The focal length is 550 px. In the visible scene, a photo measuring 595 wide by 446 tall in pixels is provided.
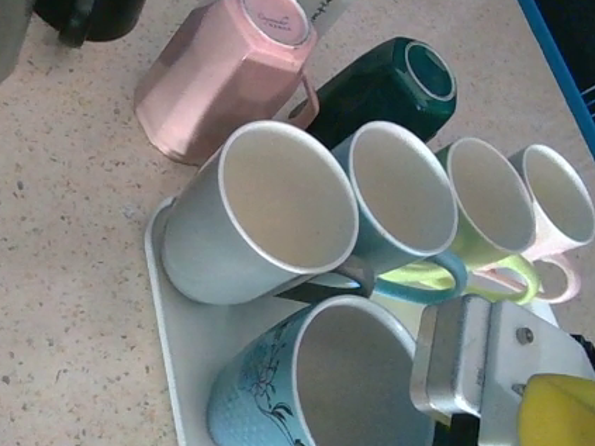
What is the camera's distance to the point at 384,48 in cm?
36.9

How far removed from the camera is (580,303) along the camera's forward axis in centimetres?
58.8

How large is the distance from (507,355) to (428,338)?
0.028 meters

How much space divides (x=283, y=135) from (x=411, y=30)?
393 millimetres

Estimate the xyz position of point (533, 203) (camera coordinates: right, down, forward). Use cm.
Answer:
(16.2, -1.4, 39.6)

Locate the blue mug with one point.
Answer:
(315,419)

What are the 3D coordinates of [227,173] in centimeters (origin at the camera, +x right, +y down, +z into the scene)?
(-3.7, -2.6, 28.2)

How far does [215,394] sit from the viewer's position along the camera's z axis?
293mm

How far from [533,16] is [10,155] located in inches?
32.34

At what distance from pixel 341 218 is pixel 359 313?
5.2cm

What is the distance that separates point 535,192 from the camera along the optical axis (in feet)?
1.458

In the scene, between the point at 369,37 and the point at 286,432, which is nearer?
the point at 286,432

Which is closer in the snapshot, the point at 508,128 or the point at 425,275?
the point at 425,275

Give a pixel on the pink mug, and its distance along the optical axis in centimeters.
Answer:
(224, 75), 29.9 centimeters

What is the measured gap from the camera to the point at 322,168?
293 mm

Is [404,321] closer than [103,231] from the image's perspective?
No

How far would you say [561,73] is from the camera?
830 mm

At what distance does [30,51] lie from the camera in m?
0.326

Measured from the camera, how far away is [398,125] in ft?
1.098
